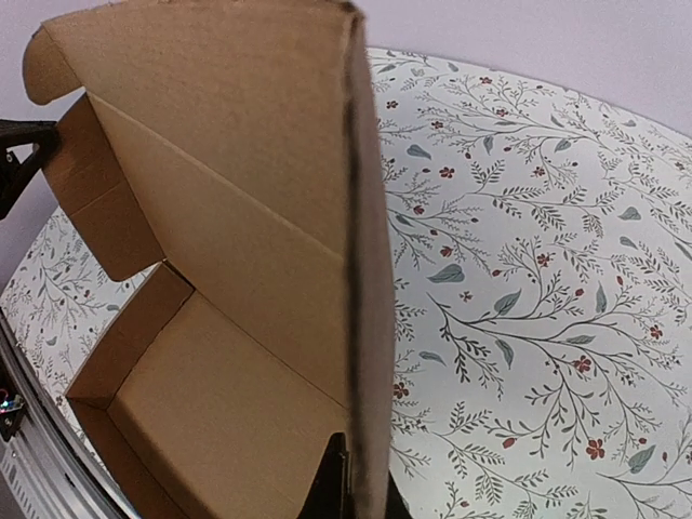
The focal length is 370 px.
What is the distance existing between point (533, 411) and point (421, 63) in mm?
490

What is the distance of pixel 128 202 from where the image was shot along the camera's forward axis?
24.9cm

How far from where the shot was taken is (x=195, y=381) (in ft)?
1.07

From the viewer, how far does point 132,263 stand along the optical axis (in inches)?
11.06

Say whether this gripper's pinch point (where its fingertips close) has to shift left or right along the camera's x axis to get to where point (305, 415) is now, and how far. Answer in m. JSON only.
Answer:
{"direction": "left", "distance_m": 0.037}

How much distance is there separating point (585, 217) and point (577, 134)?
13.2 centimetres

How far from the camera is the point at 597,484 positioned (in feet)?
0.70

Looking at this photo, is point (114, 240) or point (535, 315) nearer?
point (114, 240)

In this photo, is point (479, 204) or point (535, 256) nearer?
point (535, 256)

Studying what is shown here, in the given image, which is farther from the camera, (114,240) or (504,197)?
(504,197)

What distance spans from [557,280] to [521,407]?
123mm

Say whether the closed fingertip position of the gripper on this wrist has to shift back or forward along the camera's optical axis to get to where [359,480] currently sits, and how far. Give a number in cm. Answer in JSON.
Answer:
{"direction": "back", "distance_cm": 2.6}

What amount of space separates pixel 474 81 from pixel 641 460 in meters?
0.50

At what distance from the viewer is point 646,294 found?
278 mm

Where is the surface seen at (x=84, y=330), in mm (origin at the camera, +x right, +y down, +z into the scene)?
(-336, 93, 384)

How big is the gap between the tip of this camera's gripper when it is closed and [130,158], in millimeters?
208

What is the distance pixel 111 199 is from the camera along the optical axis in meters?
0.24

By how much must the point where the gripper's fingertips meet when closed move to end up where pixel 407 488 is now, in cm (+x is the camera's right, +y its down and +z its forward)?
(4.6, 12.9, 15.7)

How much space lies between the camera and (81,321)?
0.39 m

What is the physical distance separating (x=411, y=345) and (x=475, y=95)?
1.138 ft

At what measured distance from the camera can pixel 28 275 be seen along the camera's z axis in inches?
18.31

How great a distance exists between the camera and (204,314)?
36.0 centimetres

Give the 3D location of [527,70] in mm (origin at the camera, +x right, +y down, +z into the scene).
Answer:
(261, -271, 446)

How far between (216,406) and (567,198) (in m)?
0.41

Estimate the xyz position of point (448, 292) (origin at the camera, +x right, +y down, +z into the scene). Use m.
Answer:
(0.091, 0.032, 0.325)
